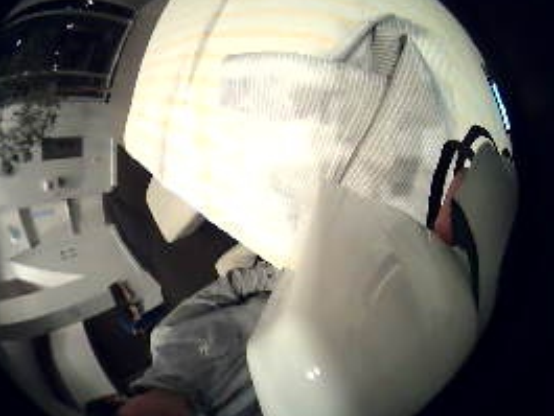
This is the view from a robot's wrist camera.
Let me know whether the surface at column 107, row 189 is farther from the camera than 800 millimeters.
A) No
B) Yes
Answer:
B)
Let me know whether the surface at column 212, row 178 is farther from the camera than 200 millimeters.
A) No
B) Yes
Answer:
B)
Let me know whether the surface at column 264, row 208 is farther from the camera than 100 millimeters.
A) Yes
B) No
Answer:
A)
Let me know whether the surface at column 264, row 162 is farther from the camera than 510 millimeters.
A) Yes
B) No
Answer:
B)
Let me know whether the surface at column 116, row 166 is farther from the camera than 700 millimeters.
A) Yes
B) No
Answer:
A)
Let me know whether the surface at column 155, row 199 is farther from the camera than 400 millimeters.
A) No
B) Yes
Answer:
B)
